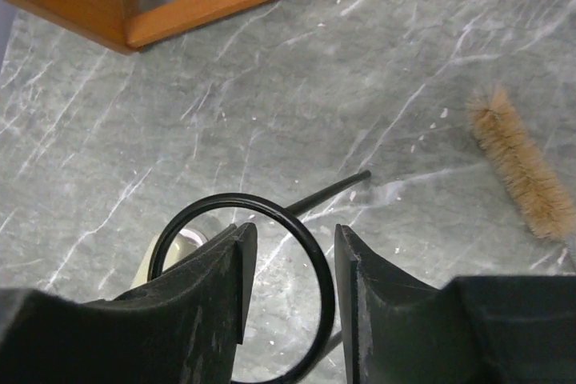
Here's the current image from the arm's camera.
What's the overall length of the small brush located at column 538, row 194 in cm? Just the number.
10.0
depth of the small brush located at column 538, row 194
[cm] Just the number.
19.8
